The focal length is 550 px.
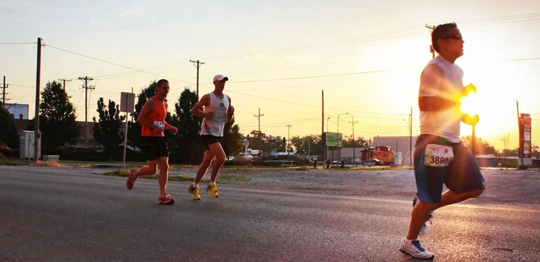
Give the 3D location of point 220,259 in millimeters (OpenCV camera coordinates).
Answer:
(-381, 994, 4228)

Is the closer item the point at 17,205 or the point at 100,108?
the point at 17,205

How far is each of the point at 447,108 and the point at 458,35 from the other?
60 centimetres

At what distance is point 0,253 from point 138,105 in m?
55.1

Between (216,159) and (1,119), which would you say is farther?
(1,119)

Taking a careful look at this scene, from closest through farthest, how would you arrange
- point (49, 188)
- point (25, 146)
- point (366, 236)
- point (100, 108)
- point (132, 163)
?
1. point (366, 236)
2. point (49, 188)
3. point (25, 146)
4. point (132, 163)
5. point (100, 108)

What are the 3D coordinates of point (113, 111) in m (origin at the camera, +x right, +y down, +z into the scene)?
(-16.92, -2.11, 58.39)

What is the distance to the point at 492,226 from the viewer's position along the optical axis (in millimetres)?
6072

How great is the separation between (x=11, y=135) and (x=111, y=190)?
53260mm

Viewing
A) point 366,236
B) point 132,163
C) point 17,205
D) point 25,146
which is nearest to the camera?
point 366,236

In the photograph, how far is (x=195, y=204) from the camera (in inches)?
305

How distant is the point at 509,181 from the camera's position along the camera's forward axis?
56.0ft

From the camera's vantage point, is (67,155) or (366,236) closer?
(366,236)

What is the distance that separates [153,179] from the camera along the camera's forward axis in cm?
1519

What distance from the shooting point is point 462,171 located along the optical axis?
423 cm

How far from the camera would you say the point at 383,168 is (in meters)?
39.5

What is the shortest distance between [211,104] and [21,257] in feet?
14.2

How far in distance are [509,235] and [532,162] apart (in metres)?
83.3

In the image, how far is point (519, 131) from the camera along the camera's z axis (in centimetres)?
6110

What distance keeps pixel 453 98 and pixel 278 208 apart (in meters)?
3.75

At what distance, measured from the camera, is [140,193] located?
9.65 meters

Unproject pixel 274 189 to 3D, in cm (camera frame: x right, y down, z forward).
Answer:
(10, 144, 1337)

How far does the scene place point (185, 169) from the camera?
2813 cm
